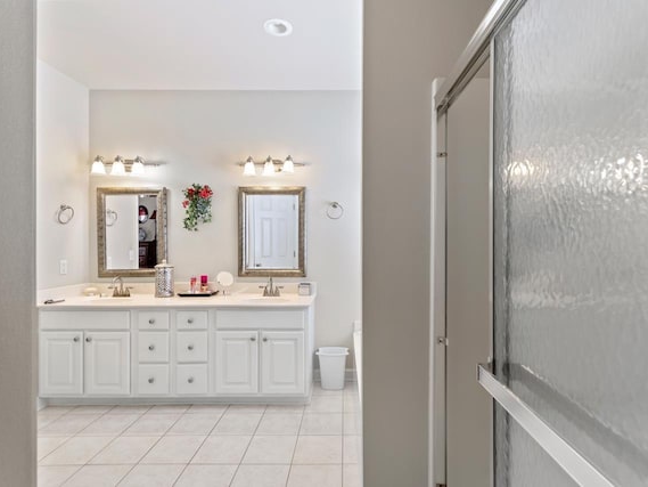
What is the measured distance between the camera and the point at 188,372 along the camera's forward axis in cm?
342

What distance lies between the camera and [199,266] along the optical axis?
157 inches

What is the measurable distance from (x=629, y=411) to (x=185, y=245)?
3787 millimetres

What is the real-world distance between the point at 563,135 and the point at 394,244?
106cm

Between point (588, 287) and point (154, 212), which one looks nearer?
point (588, 287)

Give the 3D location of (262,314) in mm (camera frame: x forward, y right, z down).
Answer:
(3406, -476, 550)

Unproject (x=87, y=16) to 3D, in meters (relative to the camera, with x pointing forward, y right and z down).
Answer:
(2.82, -1.50, -1.44)

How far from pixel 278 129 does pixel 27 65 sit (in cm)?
288

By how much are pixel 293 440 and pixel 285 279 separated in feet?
4.92

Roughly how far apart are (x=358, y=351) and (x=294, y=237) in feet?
4.06

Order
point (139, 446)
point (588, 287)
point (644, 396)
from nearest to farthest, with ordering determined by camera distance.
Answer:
point (644, 396), point (588, 287), point (139, 446)

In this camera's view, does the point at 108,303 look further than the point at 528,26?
Yes

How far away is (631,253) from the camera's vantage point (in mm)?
632

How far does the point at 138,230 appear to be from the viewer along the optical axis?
403cm

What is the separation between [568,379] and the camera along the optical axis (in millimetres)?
795

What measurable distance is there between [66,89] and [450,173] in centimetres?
352

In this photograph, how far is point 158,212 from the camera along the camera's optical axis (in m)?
3.99

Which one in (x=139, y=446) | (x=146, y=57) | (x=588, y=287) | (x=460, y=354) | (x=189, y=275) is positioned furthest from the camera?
(x=189, y=275)

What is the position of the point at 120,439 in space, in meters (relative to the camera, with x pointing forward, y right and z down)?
(2.91, -1.34, 1.29)

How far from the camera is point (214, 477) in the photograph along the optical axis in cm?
239

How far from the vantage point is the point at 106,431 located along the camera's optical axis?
9.98 feet

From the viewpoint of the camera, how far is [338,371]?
12.3ft

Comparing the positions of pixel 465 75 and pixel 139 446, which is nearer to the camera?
pixel 465 75
